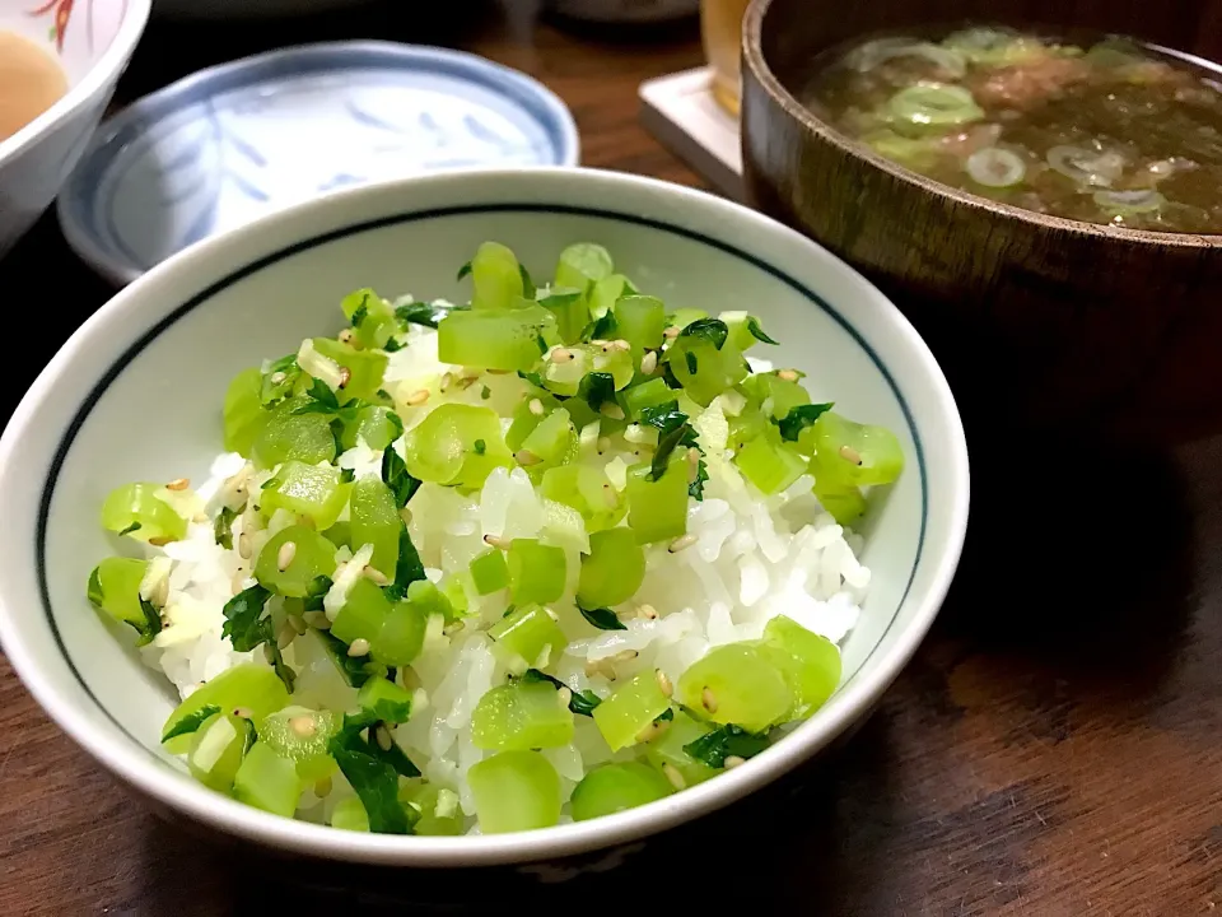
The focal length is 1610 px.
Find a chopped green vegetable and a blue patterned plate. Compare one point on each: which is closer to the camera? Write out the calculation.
Chopped green vegetable: at (618, 790), depth ≈ 18.9 cm
Blue patterned plate: at (295, 140), depth ≈ 34.2 cm
Comparison: 18.9 < 34.2
Closer: chopped green vegetable
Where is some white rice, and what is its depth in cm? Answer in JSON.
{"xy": [452, 530], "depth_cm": 21.5}
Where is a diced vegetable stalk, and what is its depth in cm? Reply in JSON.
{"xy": [227, 699], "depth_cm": 19.7}
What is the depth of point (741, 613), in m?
0.218
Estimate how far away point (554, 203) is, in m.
0.257
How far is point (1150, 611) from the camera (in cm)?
24.1
